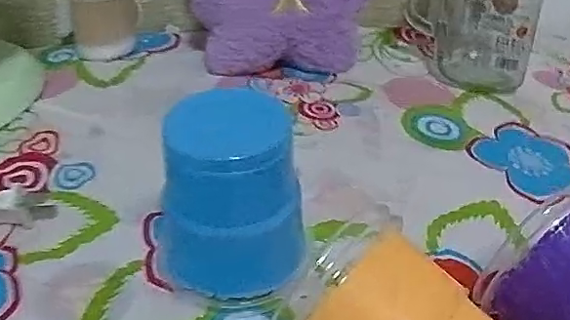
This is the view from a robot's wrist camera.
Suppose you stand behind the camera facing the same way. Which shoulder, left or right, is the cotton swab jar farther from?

right

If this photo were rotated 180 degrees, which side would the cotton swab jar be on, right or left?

right

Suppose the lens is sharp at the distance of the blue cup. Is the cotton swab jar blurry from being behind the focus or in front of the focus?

behind the focus

